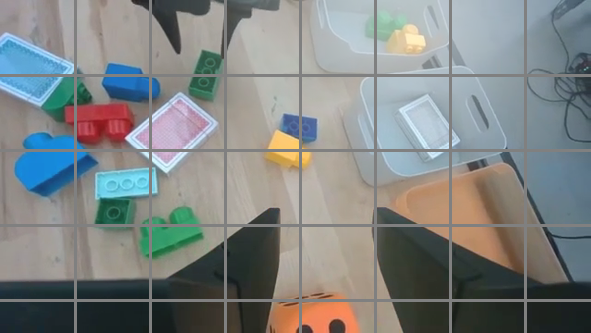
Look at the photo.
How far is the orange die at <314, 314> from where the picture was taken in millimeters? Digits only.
281

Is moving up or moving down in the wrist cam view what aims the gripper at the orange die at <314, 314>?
down

